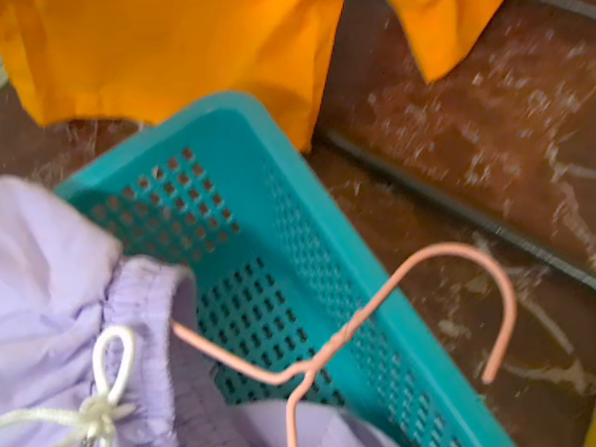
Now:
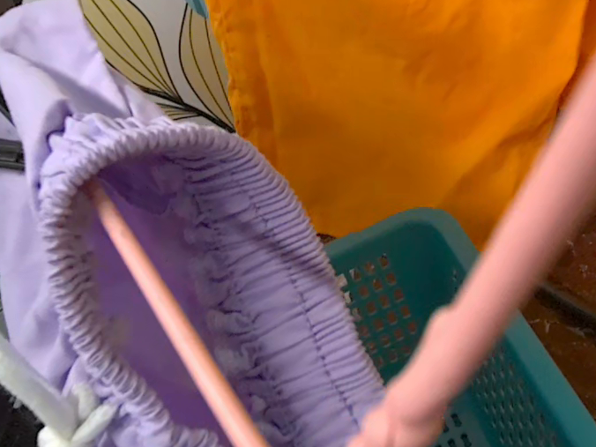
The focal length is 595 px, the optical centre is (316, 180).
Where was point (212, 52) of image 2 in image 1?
out of view
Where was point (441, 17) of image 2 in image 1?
out of view
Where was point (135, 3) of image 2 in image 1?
out of view
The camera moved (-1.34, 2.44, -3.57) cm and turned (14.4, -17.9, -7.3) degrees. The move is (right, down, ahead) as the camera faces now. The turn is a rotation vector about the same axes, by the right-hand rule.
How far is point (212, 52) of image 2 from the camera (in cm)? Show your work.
Same point in image 1: out of view, so can't triangulate
Depth by eye ≈ 73.1 cm
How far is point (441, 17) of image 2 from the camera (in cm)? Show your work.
Same point in image 1: out of view, so can't triangulate
Depth by eye ≈ 46.1 cm
